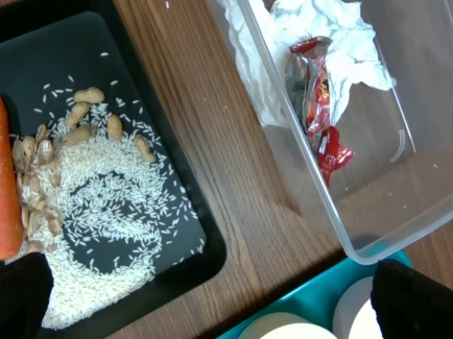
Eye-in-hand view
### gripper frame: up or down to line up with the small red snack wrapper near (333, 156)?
down

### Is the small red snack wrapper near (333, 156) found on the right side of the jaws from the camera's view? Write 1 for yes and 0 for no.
1

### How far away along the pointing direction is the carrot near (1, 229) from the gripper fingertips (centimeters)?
14.3

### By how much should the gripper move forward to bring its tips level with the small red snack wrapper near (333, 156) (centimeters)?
21.3

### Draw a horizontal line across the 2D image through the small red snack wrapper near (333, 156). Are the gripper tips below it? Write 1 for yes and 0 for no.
1

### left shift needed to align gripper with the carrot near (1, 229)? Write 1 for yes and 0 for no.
1

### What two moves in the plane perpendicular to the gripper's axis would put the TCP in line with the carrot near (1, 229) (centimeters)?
16.9 left and 10.2 down

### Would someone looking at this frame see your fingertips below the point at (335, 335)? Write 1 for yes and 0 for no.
0

